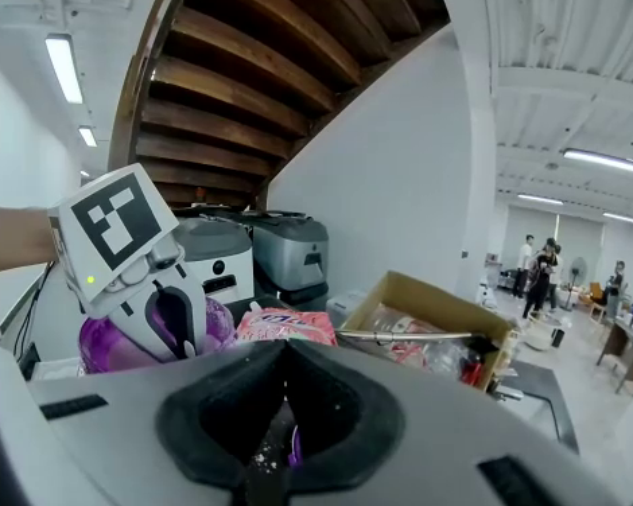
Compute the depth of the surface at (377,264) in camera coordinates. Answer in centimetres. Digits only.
138.7
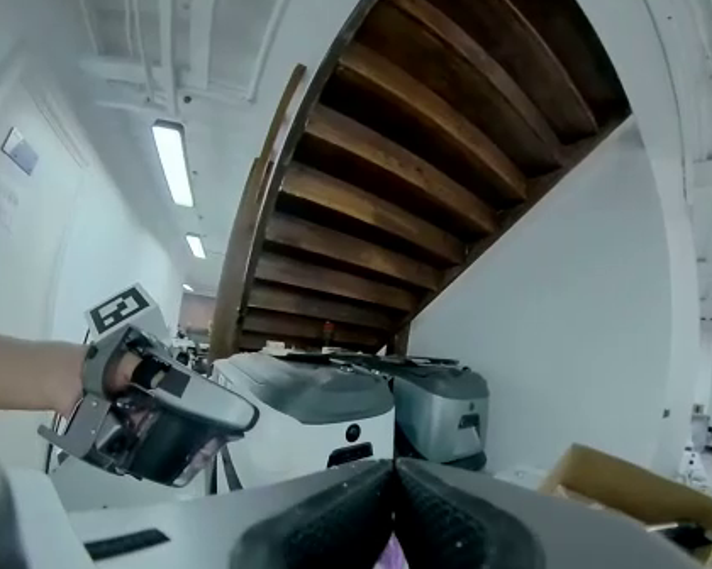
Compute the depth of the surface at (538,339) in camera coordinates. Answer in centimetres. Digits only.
108.9
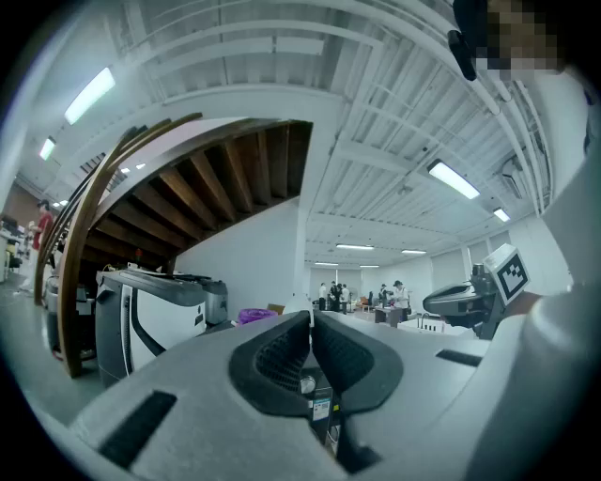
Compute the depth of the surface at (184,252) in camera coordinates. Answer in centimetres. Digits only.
167.3
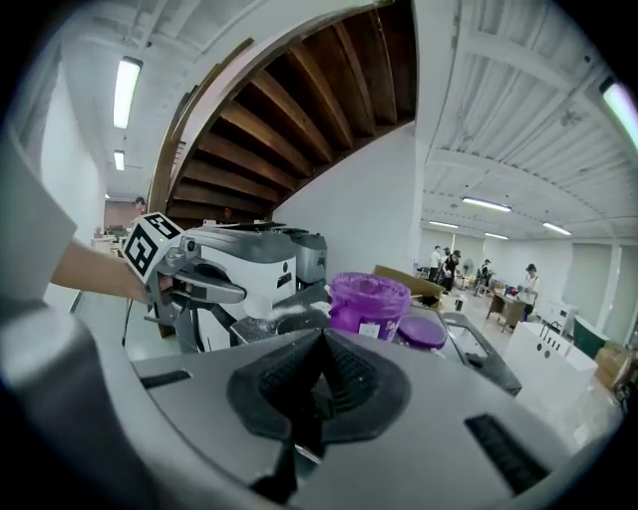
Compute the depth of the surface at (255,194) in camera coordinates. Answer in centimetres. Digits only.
152.0
